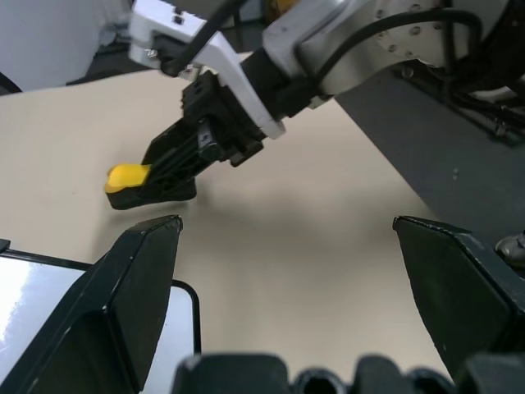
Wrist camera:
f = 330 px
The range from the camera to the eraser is 9.6 inches.
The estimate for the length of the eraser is 1.3 inches.
